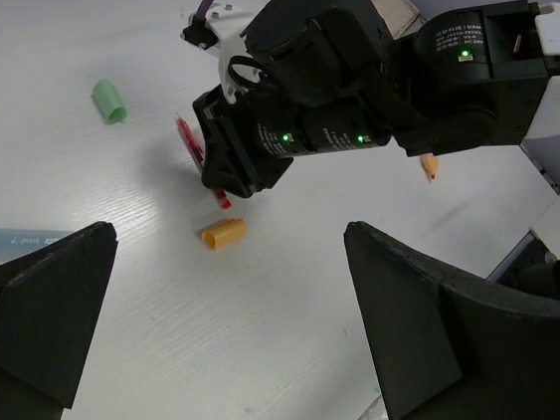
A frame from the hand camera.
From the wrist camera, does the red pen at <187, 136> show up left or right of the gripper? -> left
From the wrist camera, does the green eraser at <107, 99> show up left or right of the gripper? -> left
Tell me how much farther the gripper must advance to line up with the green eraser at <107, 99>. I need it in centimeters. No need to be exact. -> 24
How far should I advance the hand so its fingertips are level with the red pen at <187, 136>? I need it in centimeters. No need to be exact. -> 23
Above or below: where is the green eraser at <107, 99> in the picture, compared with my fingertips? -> above
